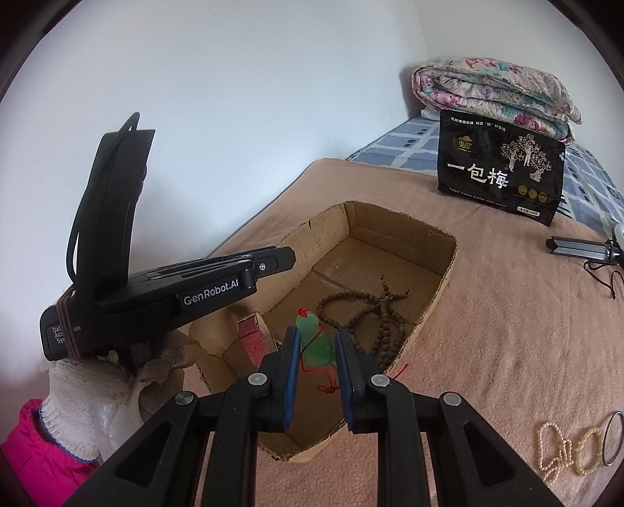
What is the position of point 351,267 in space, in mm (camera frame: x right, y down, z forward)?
(48, -4, 303)

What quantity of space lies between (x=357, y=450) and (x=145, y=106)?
0.510m

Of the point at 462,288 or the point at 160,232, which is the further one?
the point at 160,232

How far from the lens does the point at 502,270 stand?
0.794 ft

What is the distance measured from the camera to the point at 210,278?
10.2 cm

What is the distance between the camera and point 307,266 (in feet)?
1.027

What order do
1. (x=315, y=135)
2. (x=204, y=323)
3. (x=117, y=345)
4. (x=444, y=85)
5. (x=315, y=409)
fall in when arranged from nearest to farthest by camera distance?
(x=117, y=345)
(x=315, y=409)
(x=204, y=323)
(x=315, y=135)
(x=444, y=85)

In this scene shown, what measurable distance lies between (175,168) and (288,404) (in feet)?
1.300

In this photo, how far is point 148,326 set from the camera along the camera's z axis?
79 millimetres

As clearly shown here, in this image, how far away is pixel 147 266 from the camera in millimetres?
338

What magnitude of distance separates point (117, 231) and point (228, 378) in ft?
0.618

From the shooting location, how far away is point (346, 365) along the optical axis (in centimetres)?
8.6

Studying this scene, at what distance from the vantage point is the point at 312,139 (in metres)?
0.518

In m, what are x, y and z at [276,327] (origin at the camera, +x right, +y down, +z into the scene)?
(-0.043, 0.065, 0.270)

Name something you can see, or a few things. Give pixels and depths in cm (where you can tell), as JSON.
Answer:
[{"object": "pink sleeve", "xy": [35, 441]}, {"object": "black pouch", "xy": [501, 176], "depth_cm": 28.1}, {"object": "white knit glove", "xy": [94, 386]}, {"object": "green pendant", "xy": [318, 345]}, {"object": "pink strap", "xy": [252, 339], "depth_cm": 19.9}, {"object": "cardboard box", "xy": [437, 269], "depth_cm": 25.9}]

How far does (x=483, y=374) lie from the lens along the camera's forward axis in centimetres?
17.3

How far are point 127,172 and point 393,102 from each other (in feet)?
3.181

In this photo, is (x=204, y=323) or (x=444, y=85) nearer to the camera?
(x=204, y=323)
